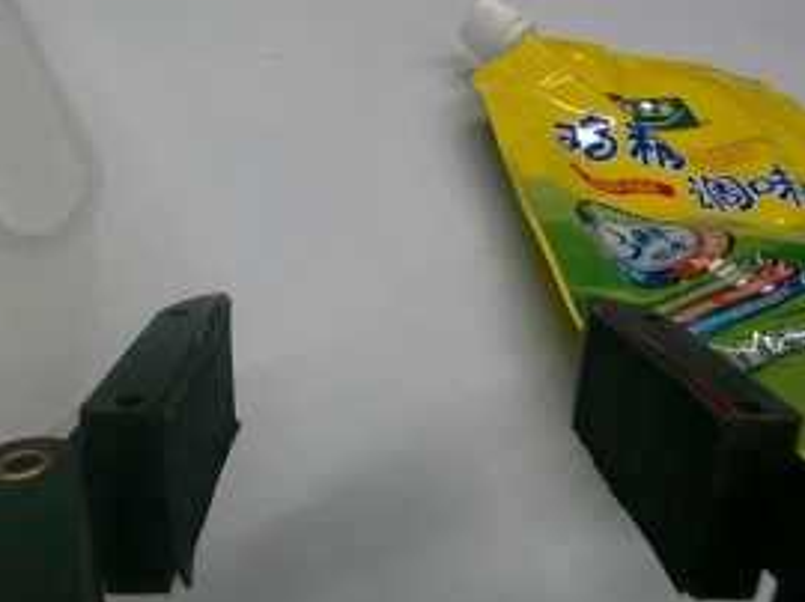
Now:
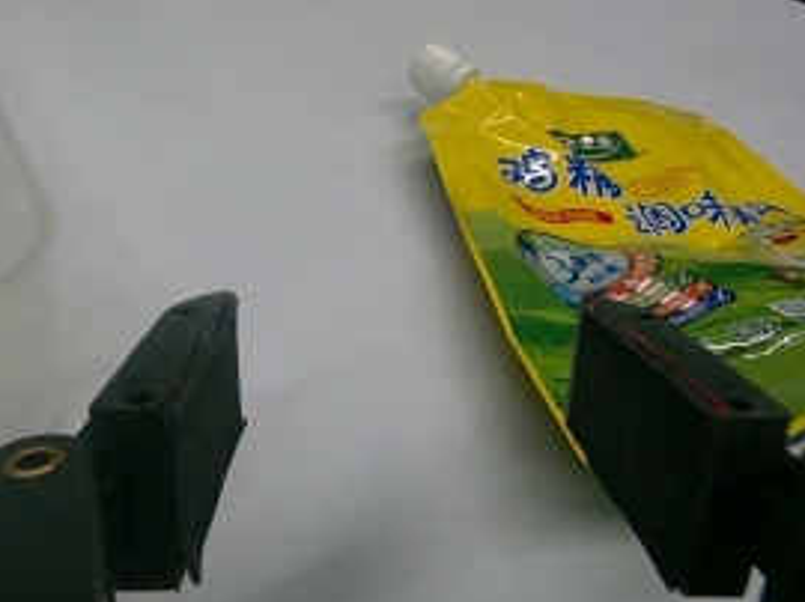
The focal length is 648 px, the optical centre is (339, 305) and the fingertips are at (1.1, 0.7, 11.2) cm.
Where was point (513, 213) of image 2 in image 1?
[571, 182]
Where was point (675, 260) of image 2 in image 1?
[748, 239]
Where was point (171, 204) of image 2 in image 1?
[209, 159]
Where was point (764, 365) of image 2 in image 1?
out of view
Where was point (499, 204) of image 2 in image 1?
[557, 171]
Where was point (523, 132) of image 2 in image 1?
[581, 95]
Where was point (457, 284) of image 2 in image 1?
[513, 256]
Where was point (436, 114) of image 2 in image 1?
[490, 73]
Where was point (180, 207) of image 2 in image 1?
[218, 162]
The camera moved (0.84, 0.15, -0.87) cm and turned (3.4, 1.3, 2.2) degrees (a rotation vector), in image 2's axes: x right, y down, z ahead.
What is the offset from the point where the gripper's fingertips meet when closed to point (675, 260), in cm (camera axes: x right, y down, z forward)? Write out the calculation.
In image 1: (748, 239)
Lens distortion: small
Corrected for the turn = (748, 239) rotated by (-3.4, -1.3, -2.2) degrees = (724, 263)
Parallax in x = 724 - 675 = 49 px
Pixels from centre = 724 - 339 = 385 px
Depth = (focal length * move right - pixels from centre * move ahead) / parallax = (648 * 0.84 - 385 * (-0.87)) / 49 = (544.32 - (-334.95)) / 49 = 879.27 / 49 = 17.9 cm
Right of the camera = (x - centre x) * depth / focal length = (675 - 339) * 17.9 / 648 = 9.3 cm
Down from the camera = (y - centre y) * depth / focal length = (260 - 305) * 17.9 / 648 = -1.2 cm
Offset = (right, down, depth) - fingertips = (9.3, -1.2, 17.9) - (1.1, 0.7, 11.2) = (8.2, -1.9, 6.7) cm
Would closing now pinch that exact spot? no
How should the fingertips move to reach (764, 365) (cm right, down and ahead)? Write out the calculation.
In image 1: out of view, so can't triangulate
Depth by eye ≈ 12.9 cm
Right of the camera = (x - centre x) * depth / focal length = (764 - 339) * 12.9 / 648 = 8.5 cm
Down from the camera = (y - centre y) * depth / focal length = (365 - 305) * 12.9 / 648 = 1.2 cm
Offset = (right, down, depth) - fingertips = (8.5, 1.2, 12.9) - (1.1, 0.7, 11.2) = (7.4, 0.5, 1.7) cm
Would closing now pinch that exact spot? no
